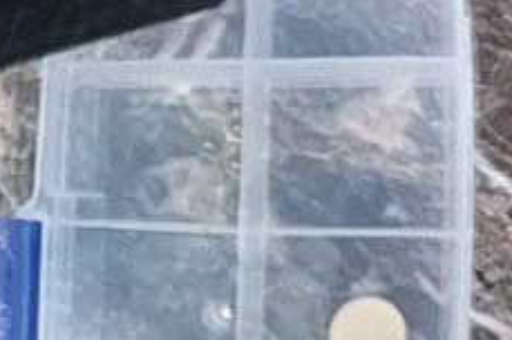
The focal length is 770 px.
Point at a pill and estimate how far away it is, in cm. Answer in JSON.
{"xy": [367, 329], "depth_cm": 11.8}
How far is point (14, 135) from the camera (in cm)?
14.1
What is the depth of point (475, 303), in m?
0.12
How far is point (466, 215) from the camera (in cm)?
11.3
